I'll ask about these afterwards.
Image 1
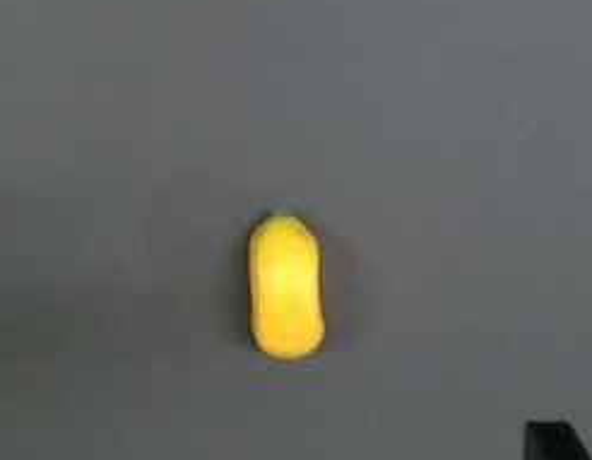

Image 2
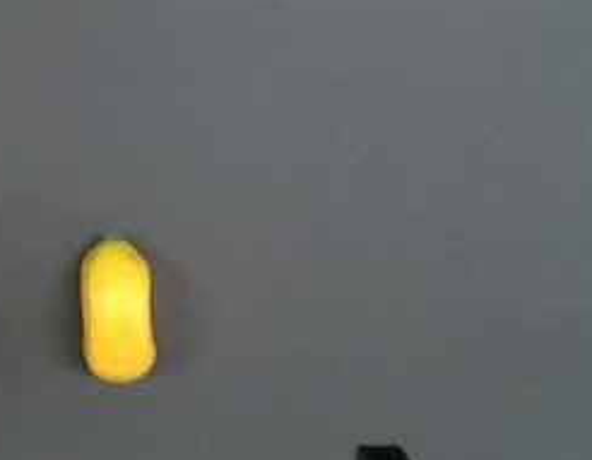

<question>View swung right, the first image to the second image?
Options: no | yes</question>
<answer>yes</answer>
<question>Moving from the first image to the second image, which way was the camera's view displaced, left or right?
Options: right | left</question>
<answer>right</answer>
